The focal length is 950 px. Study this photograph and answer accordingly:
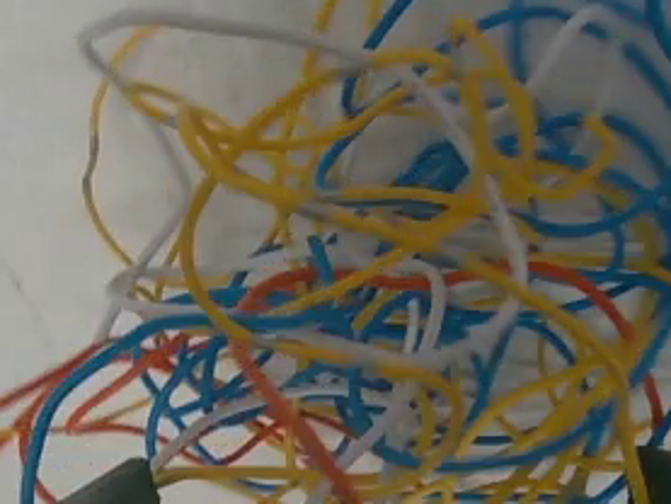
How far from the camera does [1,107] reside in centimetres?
21.8

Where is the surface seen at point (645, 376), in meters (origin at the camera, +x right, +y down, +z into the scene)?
(0.056, 0.023, 0.167)

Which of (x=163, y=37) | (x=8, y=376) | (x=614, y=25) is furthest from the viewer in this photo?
(x=8, y=376)

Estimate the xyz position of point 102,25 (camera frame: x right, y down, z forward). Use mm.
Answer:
(-45, -44, 195)

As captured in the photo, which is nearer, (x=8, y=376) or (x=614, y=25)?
(x=614, y=25)

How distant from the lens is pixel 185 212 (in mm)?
206

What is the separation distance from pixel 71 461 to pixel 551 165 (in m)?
0.167

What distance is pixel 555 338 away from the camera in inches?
6.39

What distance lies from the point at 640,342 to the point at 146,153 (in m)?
0.109

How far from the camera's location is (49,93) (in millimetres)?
211

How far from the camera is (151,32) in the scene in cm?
19.3

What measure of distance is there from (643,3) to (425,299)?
0.191 feet

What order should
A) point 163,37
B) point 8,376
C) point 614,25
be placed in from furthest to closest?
point 8,376
point 163,37
point 614,25

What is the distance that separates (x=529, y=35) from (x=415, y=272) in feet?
0.143

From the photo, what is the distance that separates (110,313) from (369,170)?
8.4 centimetres

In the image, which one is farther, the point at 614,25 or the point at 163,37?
the point at 163,37

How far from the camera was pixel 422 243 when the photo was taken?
0.152 m

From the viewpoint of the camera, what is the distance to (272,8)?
17.9cm

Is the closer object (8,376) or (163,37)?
(163,37)

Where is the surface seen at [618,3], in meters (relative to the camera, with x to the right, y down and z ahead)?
(0.045, -0.039, 0.151)

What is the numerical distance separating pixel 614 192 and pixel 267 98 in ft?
0.226

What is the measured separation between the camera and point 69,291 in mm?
233

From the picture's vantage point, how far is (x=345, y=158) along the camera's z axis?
7.04 inches
